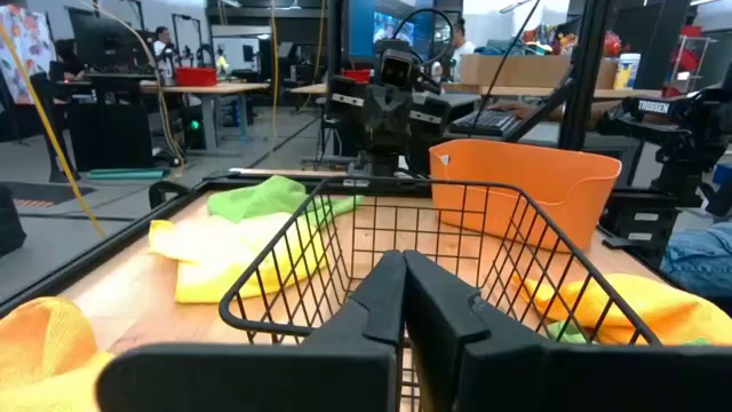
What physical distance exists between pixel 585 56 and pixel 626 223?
0.361 meters

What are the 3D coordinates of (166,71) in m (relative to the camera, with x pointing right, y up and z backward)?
(-2.685, 1.838, -4.869)

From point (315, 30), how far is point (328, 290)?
5718 millimetres

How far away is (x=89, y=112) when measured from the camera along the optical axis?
4327mm

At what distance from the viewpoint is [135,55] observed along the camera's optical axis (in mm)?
4523

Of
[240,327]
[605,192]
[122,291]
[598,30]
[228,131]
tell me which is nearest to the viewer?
[240,327]

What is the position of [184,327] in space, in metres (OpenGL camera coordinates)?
(-0.189, -0.120, -0.377)

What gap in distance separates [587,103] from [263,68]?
5.579 metres

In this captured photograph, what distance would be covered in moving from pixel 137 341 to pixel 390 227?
0.392 meters

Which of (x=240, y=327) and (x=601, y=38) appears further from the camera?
(x=601, y=38)

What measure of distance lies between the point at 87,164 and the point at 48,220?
1678 mm

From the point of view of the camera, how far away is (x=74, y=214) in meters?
3.224

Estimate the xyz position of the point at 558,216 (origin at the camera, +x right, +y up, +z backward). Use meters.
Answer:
(0.273, -0.009, -0.531)

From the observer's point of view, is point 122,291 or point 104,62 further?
point 104,62

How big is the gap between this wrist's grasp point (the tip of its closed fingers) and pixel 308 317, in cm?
30.8

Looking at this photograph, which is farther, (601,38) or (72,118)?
(72,118)

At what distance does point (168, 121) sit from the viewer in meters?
5.031

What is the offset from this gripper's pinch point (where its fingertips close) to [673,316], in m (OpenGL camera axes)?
(0.257, -0.074, -0.212)

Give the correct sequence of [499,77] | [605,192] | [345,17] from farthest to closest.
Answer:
[499,77] > [345,17] > [605,192]

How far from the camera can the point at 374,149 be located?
744 mm

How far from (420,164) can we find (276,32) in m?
5.339

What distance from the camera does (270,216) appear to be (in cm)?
55.9

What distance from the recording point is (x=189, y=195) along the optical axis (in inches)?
28.46

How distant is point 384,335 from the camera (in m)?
0.061

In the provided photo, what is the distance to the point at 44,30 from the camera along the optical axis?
13.469ft

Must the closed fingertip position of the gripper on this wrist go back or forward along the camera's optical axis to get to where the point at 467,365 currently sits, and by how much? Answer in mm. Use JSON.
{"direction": "back", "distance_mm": 52}

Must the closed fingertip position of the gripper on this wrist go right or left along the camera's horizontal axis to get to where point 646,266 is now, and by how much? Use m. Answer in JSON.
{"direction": "right", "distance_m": 0.387}
